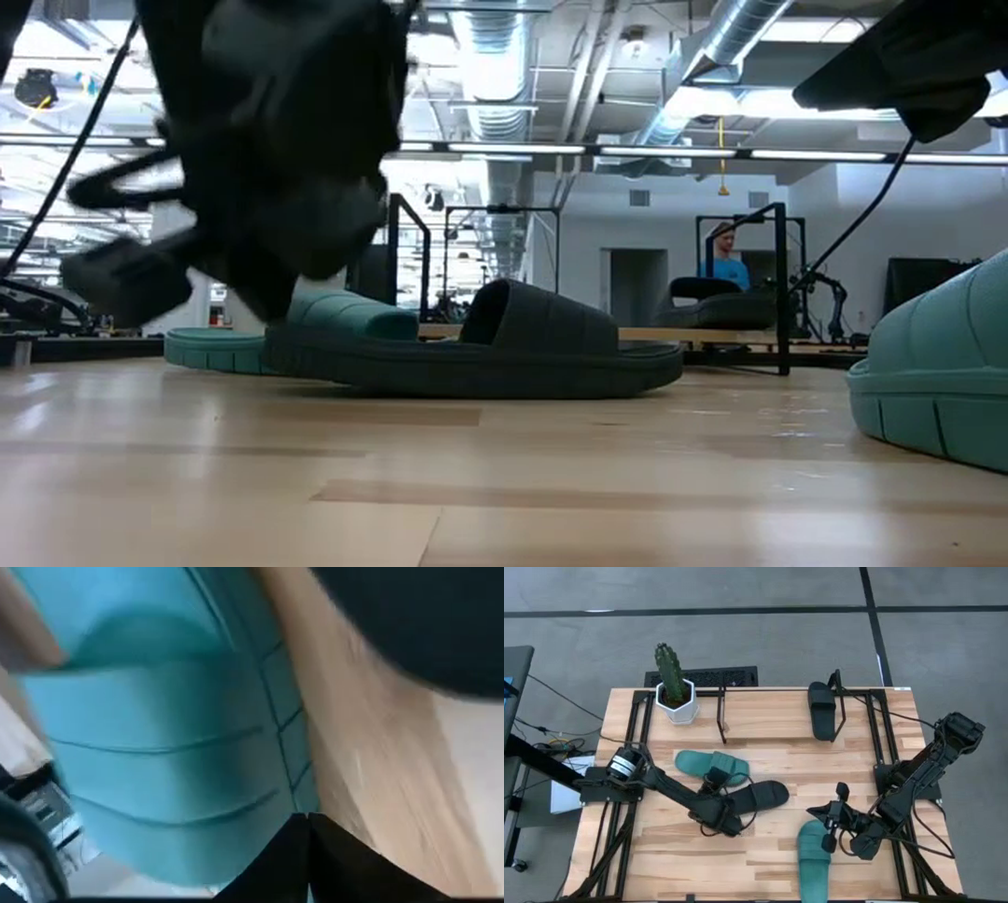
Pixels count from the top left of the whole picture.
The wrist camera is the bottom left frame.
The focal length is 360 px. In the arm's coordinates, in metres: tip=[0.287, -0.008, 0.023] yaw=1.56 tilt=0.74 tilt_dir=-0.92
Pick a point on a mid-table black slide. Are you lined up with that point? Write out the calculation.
Mid-table black slide: pixel (495, 619)
Where the gripper would land if lowered straight down: (356, 769)
Gap right in the picture: about 0.024 m
Gap up in the picture: about 0.059 m
Picture right, in the arm's axes = (cos(yaw), sin(yaw)) = (cos(1.56), sin(1.56)) = (0.011, 1.000)
Picture up, in the arm's axes = (-sin(yaw), cos(yaw)) = (-1.000, 0.011)
Move = gap right * picture right + gap up * picture up = 0.024 * (0.011, 1.000) + 0.059 * (-1.000, 0.011) = (-0.059, 0.025) m
New position = tip + move = (0.287, -0.008) + (-0.059, 0.025) = (0.228, 0.017) m
Length of the move = sqrt((-0.059)^2 + 0.025^2) = 0.064 m
Lined up (within 0.02 m)? 0.064 >= 0.02, so no
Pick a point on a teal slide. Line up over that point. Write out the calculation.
Teal slide: pixel (162, 753)
Where the gripper would land if lowered straight down: (356, 769)
Gap right in the picture: about -0.042 m
Gap up in the picture: about 0.021 m
Picture right, in the arm's axes = (cos(yaw), sin(yaw)) = (cos(1.56), sin(1.56)) = (0.011, 1.000)
Picture up, in the arm's axes = (-sin(yaw), cos(yaw)) = (-1.000, 0.011)
Move = gap right * picture right + gap up * picture up = -0.042 * (0.011, 1.000) + 0.021 * (-1.000, 0.011) = (-0.021, -0.042) m
New position = tip + move = (0.287, -0.008) + (-0.021, -0.042) = (0.266, -0.050) m
Length of the move = sqrt((-0.021)^2 + (-0.042)^2) = 0.047 m
Lined up before the move (within 0.02 m)? 0.047 >= 0.02, so no
